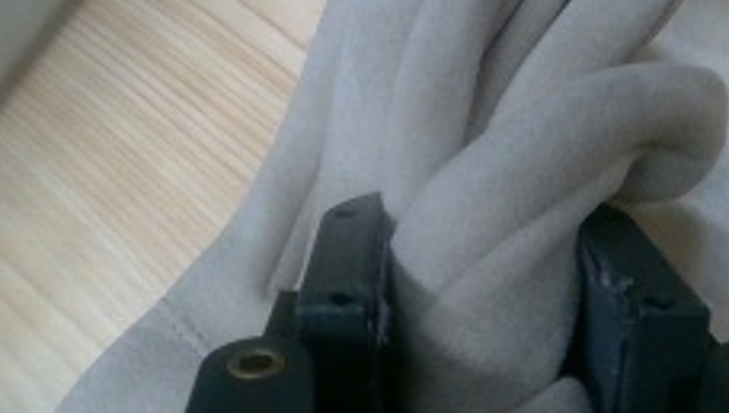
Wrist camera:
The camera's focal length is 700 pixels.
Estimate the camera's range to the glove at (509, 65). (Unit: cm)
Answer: Around 9.8 cm.
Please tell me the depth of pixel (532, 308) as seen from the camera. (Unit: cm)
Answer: 8.4 cm.
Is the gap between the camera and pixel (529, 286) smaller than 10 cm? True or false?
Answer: true
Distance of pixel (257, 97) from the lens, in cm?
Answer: Looks like 17.5 cm.
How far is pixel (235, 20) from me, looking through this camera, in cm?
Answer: Close to 18.7 cm.
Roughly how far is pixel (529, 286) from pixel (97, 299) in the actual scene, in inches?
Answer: My estimate is 5.0 in.
